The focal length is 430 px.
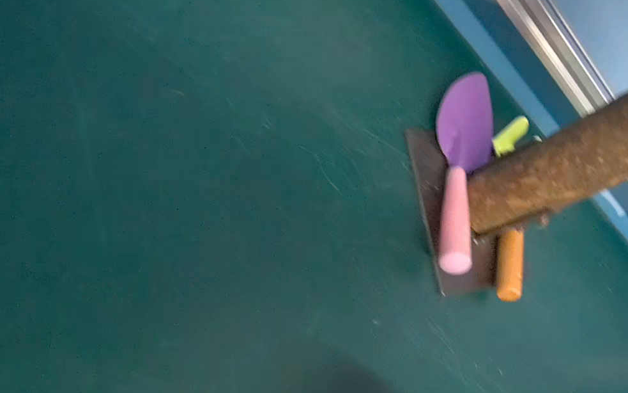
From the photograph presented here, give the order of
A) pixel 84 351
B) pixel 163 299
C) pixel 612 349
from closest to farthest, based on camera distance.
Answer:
pixel 84 351 < pixel 163 299 < pixel 612 349

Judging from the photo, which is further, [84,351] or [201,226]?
[201,226]

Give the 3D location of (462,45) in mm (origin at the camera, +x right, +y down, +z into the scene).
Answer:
(153, -140, 449)

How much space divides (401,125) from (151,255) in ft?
0.73

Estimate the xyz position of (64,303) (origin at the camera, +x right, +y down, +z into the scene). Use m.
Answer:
(-0.118, 0.050, 0.220)

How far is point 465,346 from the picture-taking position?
338 mm

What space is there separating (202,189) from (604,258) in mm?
497

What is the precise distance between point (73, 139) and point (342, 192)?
0.16 metres

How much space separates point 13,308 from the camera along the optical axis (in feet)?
0.69

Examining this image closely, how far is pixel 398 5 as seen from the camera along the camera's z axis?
41.4 centimetres

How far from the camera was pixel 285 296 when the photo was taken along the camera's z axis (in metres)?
0.27

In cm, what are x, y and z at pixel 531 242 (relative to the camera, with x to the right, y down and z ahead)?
(23.0, 4.5, 42.7)

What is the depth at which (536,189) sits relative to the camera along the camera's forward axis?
30.7cm

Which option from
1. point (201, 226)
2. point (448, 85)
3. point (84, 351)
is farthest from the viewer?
point (448, 85)

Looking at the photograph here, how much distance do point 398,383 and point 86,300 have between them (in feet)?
0.66

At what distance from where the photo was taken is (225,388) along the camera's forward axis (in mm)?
240

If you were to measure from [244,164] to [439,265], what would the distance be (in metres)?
0.17

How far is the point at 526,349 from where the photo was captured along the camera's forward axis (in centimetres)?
37.6

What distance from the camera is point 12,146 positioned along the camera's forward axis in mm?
234

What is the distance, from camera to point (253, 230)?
0.28 meters

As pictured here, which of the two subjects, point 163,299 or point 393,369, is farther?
point 393,369

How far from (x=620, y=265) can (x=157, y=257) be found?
22.20 inches

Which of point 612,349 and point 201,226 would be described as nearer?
point 201,226
